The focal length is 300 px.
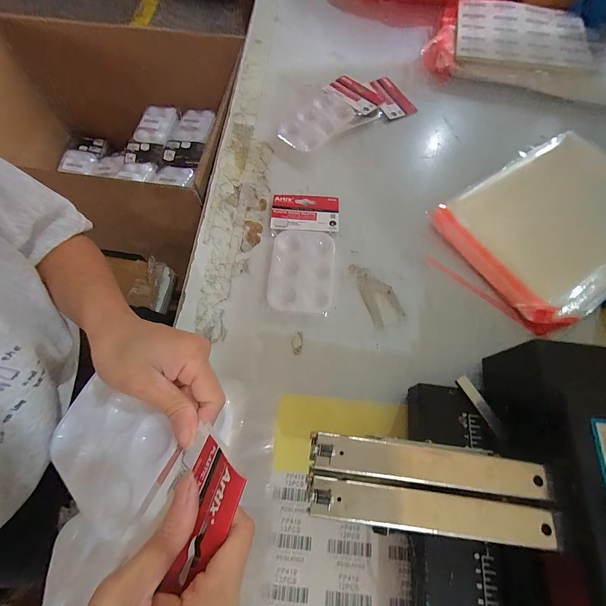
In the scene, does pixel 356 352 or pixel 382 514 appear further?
pixel 356 352

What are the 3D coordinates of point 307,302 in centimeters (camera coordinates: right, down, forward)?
(0.6, -0.1, 38.6)

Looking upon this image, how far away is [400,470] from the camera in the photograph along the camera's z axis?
22.4cm

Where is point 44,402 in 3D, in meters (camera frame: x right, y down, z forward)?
(-0.229, 0.088, 0.261)

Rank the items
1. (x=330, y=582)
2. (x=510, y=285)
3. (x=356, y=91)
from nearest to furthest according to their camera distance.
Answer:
(x=330, y=582) < (x=510, y=285) < (x=356, y=91)

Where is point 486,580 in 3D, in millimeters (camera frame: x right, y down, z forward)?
(154, 234, 249)

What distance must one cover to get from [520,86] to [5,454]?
34.29 inches

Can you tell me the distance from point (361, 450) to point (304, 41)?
36.11 inches

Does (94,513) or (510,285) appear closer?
(94,513)

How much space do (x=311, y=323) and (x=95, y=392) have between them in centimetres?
23.5

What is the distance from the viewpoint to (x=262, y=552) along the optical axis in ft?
0.955

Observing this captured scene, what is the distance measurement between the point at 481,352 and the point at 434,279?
0.361 ft

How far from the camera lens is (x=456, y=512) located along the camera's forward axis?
0.216 metres

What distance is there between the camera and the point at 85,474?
0.711ft

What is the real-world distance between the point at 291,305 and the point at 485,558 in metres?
0.306

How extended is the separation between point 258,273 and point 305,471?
0.819 ft

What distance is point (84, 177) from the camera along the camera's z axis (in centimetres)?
48.2

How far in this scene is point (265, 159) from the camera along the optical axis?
1.623ft

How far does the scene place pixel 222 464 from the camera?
0.551 ft

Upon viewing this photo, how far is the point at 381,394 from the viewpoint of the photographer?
35.1 cm

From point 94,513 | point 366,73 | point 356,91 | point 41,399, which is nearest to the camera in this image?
point 94,513

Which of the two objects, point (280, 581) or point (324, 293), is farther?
point (324, 293)

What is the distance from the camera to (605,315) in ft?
1.219
